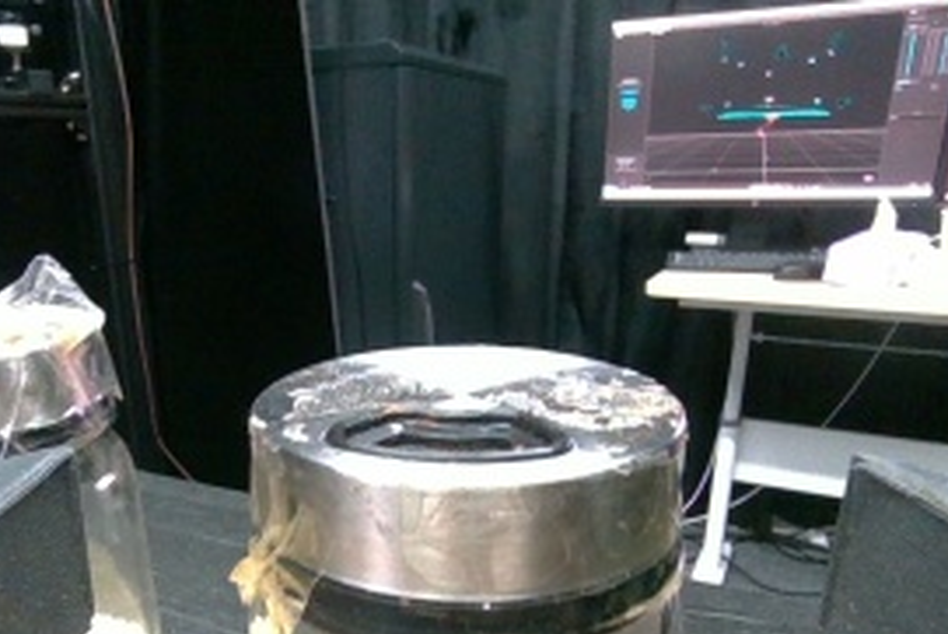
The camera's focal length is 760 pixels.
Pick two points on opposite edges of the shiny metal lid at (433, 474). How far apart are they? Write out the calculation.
Actual size ~ 4.8 cm
Edge pixels: (253, 474), (676, 474)
Apparent size = 676 - 253 = 423 px
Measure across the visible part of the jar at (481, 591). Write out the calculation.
Actual size ~ 5.2 cm
Edge pixels: (243, 591), (676, 591)
Apparent size = 676 - 243 = 433 px
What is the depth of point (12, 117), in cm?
123.8
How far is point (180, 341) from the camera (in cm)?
151.7
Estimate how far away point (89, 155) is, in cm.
133.3
